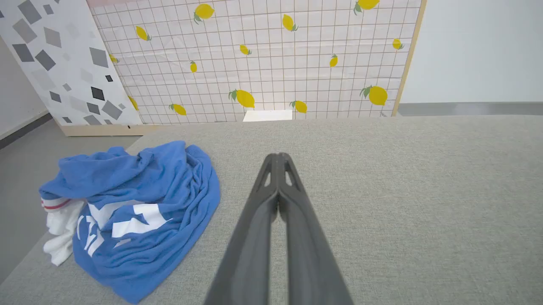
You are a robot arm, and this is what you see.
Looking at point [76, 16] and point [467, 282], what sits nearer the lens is point [467, 282].
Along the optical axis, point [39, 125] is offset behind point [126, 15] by 57 cm.
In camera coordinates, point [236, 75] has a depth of 88 cm.
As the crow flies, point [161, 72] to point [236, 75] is 33 cm.
